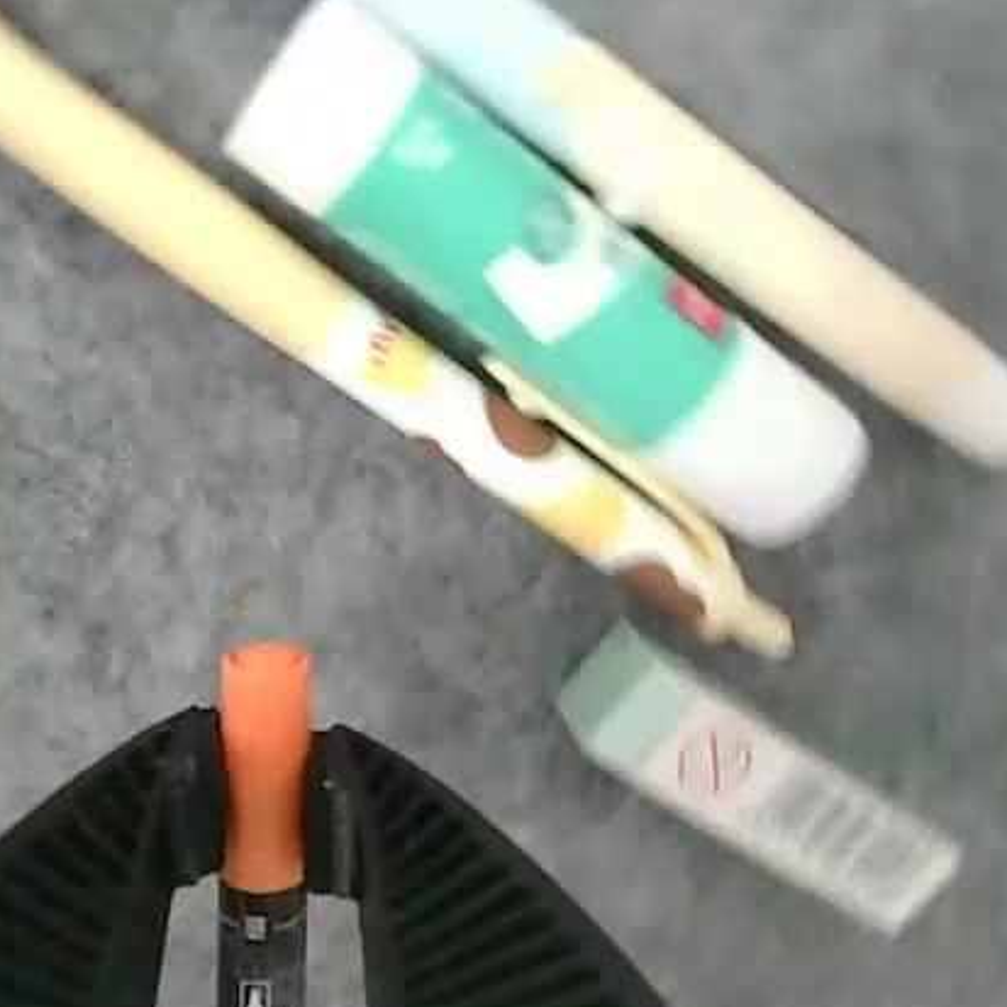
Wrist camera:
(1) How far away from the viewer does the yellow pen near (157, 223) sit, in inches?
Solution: ~5.0 inches
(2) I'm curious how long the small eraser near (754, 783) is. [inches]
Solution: ~2.4 inches
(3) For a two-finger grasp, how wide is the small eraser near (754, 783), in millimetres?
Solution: ~18 millimetres
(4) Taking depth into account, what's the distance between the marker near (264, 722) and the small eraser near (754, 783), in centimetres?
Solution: ~7.5 centimetres
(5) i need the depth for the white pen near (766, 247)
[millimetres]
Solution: ~136 millimetres
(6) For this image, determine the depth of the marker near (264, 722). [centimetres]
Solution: ~11.7 centimetres
